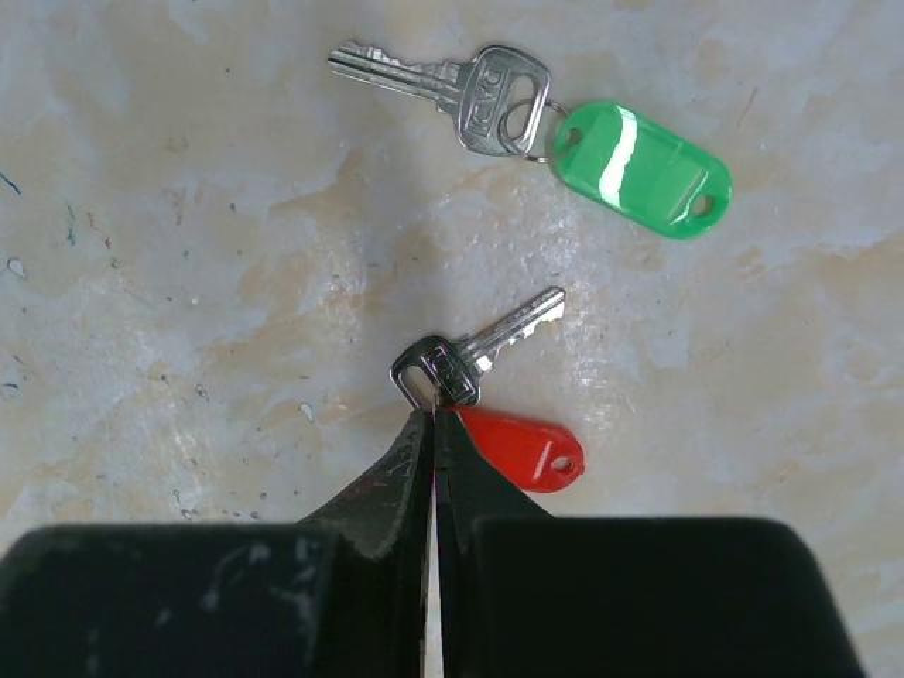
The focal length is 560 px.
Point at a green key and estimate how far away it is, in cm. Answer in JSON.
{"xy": [619, 158], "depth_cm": 13.6}
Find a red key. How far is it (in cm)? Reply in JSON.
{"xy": [534, 452], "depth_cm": 16.0}
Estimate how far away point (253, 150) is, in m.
0.137
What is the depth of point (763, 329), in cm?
15.6
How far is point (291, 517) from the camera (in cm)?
17.0
